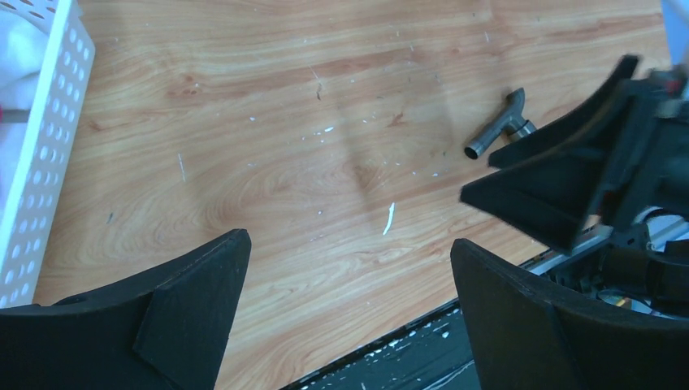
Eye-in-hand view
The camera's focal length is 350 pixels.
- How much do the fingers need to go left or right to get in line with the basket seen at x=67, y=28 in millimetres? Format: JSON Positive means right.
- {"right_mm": -169}
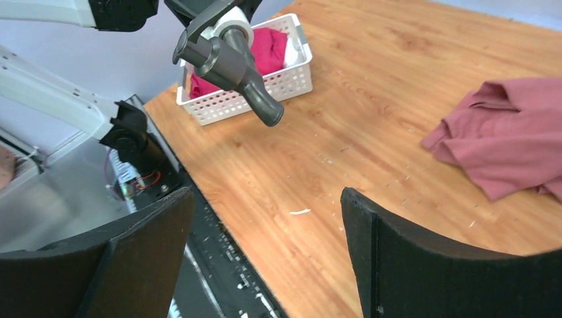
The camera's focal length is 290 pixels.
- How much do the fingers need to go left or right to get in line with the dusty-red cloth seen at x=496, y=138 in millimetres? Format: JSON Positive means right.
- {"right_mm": 297}
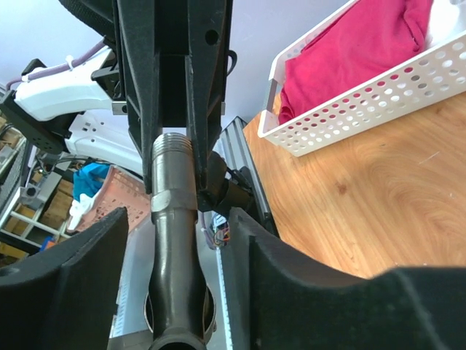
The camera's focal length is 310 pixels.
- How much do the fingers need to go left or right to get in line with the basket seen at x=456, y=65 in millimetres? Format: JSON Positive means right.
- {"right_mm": 283}
